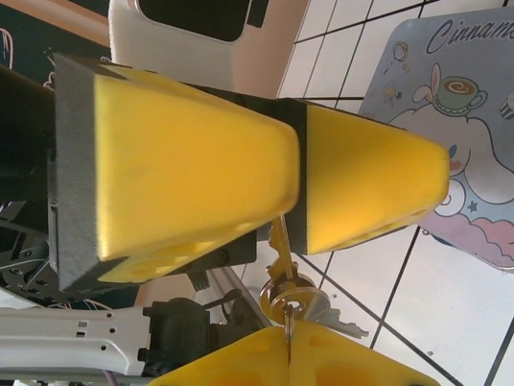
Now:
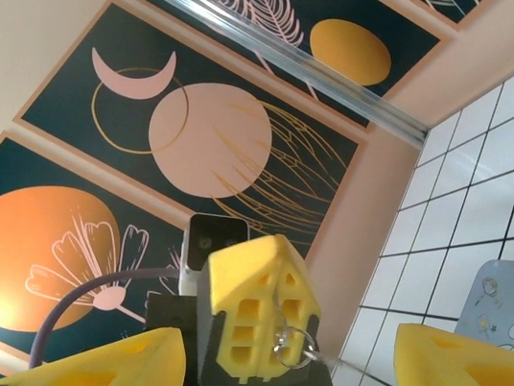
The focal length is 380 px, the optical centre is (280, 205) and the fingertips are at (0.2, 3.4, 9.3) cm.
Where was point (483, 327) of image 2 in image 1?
[389, 96]
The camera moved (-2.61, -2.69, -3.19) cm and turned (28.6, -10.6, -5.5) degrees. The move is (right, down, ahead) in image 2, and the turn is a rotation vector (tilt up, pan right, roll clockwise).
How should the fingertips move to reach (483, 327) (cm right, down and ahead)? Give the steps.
Match in image 1: (389, 96)
Lens distortion: small, but the point shifts too little to triangulate reliably
Depth ≈ 28.9 cm
Right of the camera ≈ 15.6 cm
Down from the camera ≈ 9.4 cm
Offset = (right, down, depth) − fingertips = (15.6, 9.4, 28.9) − (0.2, 3.4, 9.3) = (15.4, 6.0, 19.6) cm
Between the fingers? no
